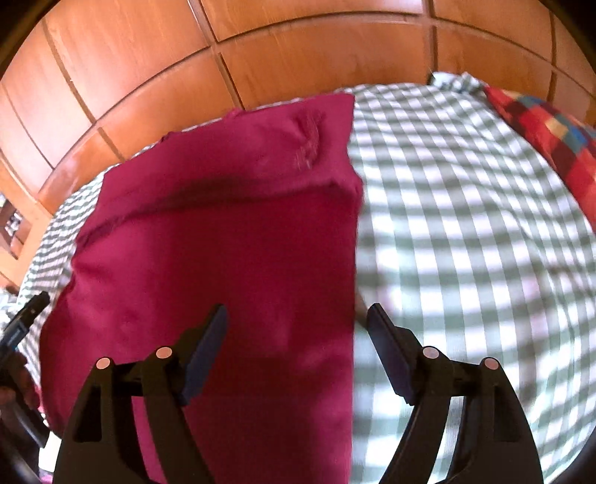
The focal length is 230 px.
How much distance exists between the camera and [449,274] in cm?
12.6

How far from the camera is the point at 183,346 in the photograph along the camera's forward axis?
7.8 centimetres

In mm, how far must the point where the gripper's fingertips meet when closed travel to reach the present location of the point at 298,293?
13

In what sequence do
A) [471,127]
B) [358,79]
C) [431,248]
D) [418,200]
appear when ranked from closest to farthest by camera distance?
[431,248]
[418,200]
[471,127]
[358,79]

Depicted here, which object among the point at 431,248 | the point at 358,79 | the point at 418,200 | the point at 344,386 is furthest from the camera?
the point at 358,79

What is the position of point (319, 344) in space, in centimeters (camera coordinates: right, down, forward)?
(1.1, 5.1, 11.6)

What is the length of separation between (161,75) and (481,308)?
0.58 m

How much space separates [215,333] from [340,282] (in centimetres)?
7.6

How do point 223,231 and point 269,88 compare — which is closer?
point 223,231

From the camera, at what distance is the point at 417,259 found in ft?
0.45

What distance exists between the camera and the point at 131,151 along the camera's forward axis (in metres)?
0.46

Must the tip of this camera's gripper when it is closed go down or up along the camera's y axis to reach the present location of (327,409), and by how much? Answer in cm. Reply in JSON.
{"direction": "down", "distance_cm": 4.5}

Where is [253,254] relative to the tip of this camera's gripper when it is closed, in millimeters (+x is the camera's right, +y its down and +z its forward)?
(-32, -33, 28)

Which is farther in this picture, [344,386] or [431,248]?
[431,248]

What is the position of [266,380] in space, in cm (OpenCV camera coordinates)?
(-1.7, 7.2, 11.2)

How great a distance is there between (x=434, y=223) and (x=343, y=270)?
79 millimetres

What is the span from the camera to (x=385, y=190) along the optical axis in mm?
173

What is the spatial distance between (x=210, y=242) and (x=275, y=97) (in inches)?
13.66

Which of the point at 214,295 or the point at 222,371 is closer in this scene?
the point at 222,371

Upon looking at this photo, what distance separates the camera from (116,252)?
0.19m

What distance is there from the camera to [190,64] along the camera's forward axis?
29.8cm

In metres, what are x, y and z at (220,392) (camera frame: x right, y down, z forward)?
(-0.046, 0.084, 0.111)

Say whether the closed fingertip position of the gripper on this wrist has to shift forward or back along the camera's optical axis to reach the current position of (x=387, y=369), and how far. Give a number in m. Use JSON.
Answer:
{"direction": "back", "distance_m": 0.045}

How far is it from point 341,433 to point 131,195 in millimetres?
301

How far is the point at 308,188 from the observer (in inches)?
6.71

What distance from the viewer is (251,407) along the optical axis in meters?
0.10

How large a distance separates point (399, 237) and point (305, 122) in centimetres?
14.9
